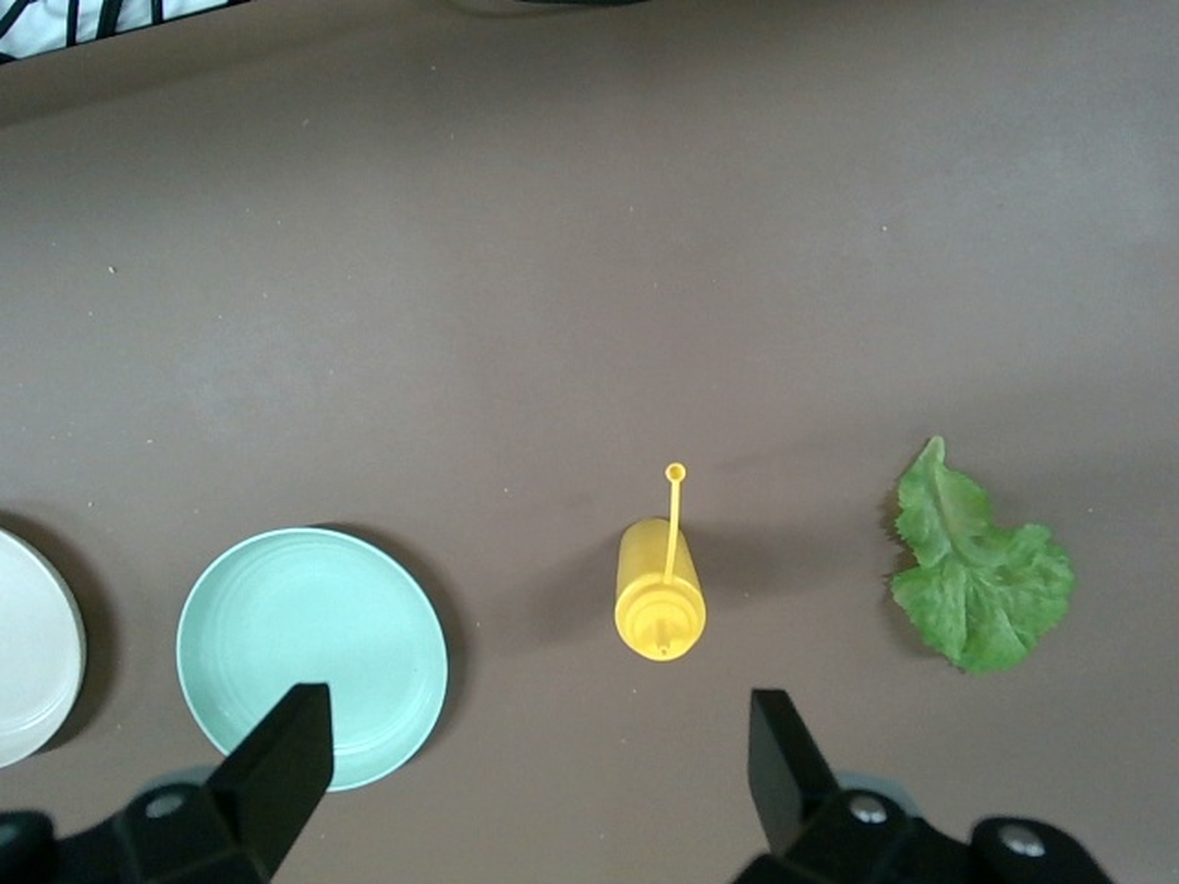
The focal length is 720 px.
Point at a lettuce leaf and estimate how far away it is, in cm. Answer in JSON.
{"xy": [977, 581], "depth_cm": 49.4}
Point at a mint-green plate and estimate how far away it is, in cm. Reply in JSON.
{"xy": [315, 652], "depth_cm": 53.1}
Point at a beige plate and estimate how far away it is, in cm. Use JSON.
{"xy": [28, 645], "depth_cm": 53.1}
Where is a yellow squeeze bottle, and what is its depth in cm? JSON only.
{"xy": [662, 597], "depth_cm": 36.8}
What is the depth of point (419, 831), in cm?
55.0
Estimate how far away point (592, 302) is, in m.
0.498
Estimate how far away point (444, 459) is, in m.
0.515
